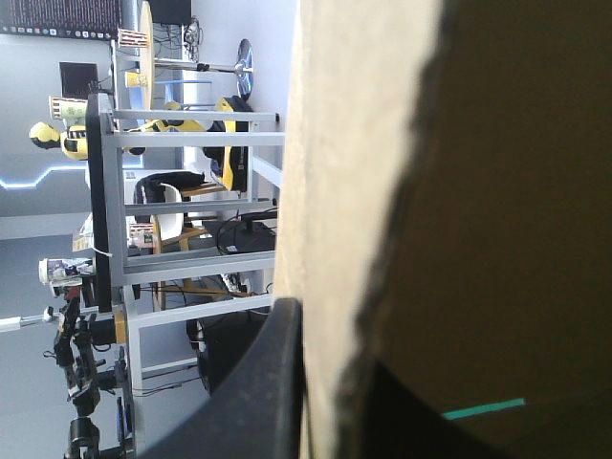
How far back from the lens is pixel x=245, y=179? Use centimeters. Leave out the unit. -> 368
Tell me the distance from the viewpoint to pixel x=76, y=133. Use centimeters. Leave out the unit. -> 302
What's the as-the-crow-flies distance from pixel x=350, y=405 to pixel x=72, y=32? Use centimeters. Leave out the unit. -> 623
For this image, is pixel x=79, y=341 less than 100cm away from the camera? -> no
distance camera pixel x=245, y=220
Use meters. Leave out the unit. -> 2.83
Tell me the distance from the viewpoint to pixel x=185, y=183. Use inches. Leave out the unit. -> 191
